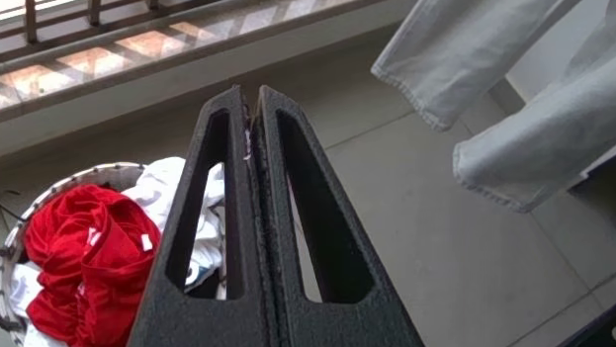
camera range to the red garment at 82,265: 91 centimeters
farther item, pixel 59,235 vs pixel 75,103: pixel 75,103
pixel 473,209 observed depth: 176 centimeters
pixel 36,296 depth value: 93 centimeters
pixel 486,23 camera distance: 103 centimeters
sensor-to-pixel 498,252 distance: 174 centimeters
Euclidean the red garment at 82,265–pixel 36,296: 10 centimeters
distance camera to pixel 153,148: 151 centimeters
